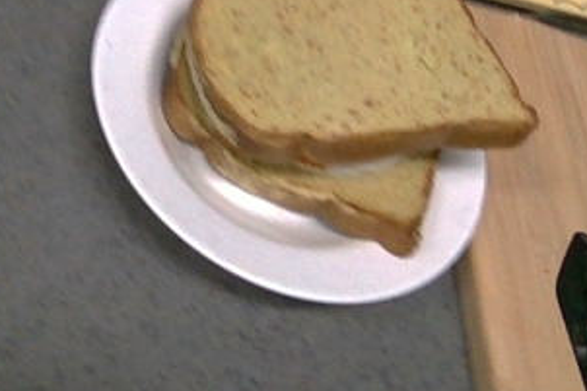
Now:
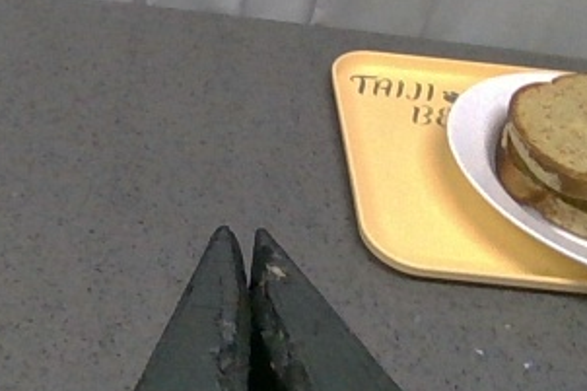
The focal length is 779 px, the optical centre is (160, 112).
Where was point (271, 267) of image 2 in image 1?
on the gripper
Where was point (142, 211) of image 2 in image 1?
out of view
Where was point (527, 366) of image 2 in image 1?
hidden
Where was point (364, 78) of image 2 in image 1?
out of view
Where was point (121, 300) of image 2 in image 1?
out of view
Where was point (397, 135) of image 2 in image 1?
out of view
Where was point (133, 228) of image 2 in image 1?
out of view
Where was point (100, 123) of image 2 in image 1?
out of view
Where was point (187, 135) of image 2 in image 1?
out of view
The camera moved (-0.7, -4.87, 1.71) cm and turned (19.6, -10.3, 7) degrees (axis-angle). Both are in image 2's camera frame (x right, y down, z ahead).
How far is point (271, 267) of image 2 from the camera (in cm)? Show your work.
In image 1: it moves with the camera, so can't triangulate
Depth by eye ≈ 8.8 cm
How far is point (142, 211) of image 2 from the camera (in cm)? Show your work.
In image 1: out of view, so can't triangulate
Depth by eye ≈ 47.3 cm
